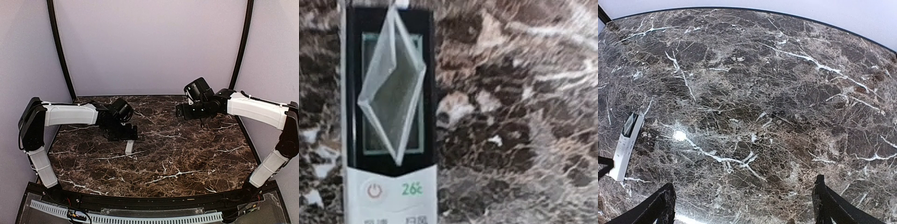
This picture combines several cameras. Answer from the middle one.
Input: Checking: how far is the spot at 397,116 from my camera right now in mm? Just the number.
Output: 114
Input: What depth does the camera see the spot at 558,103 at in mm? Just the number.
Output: 166
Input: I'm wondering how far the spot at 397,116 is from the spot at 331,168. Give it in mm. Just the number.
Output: 37
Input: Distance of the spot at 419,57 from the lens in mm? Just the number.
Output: 117
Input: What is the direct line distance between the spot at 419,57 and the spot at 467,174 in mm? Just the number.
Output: 55
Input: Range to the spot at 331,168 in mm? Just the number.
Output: 130
